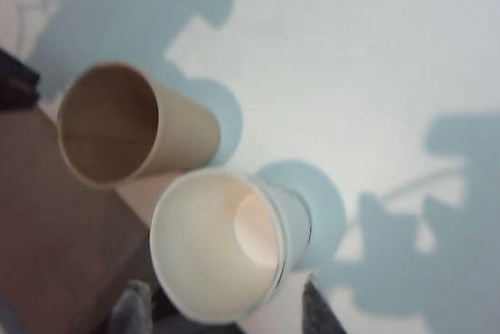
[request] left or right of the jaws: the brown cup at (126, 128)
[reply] It's left for the brown cup at (126, 128).
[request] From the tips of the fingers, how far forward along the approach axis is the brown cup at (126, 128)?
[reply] 7.7 in or so.
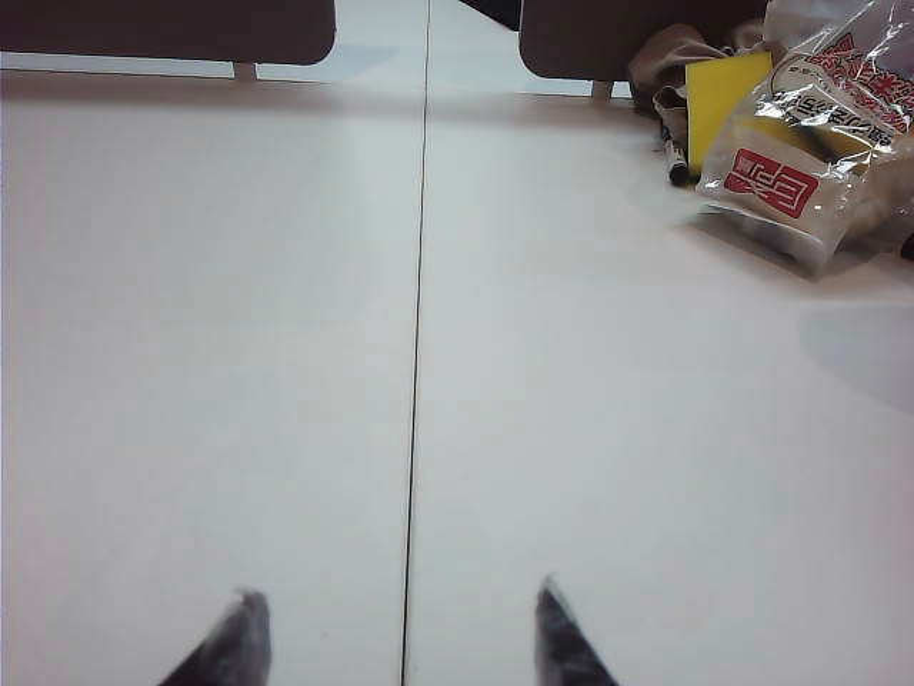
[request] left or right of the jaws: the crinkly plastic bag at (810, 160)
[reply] It's right for the crinkly plastic bag at (810, 160).
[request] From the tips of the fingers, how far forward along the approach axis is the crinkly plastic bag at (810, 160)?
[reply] 14.7 in or so.
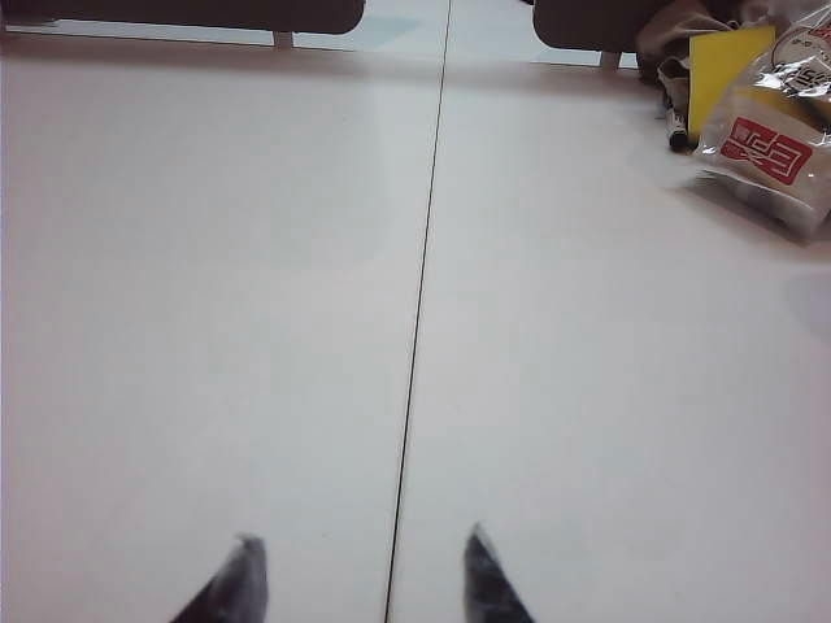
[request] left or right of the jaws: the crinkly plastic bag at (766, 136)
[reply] It's right for the crinkly plastic bag at (766, 136).
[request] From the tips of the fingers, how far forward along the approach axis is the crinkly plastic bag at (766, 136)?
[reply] 14.6 in or so.
